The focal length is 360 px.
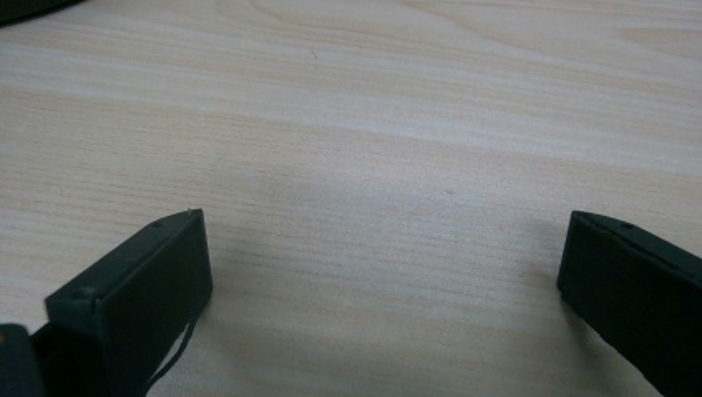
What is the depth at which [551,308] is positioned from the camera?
0.116 meters

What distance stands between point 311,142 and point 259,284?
0.193 feet

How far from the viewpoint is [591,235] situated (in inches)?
3.20

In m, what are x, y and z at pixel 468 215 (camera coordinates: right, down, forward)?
(0.043, 0.006, 0.131)

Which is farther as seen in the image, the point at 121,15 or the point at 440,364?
the point at 121,15

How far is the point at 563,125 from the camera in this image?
0.150 meters

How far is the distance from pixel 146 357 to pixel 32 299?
0.274 ft

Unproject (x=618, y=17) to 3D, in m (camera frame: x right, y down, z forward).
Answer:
(0.137, -0.093, 0.184)

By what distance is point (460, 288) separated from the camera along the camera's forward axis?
119 millimetres

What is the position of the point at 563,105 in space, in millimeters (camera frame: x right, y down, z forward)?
(92, -40, 155)

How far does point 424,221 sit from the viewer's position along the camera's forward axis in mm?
129

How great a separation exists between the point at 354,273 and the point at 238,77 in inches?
4.04

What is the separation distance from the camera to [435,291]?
0.388 ft

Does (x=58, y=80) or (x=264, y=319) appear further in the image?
(x=58, y=80)

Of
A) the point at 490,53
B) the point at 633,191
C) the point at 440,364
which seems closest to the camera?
the point at 440,364

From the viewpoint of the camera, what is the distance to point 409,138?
14.6cm

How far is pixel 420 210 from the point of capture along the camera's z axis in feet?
0.431

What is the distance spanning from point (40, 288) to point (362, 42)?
0.521 feet

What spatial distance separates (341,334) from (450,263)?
43 millimetres

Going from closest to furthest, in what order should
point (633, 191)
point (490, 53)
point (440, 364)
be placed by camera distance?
point (440, 364), point (633, 191), point (490, 53)

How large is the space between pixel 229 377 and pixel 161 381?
0.019 m

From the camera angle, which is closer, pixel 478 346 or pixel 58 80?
pixel 478 346

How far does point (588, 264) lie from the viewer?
8.3cm
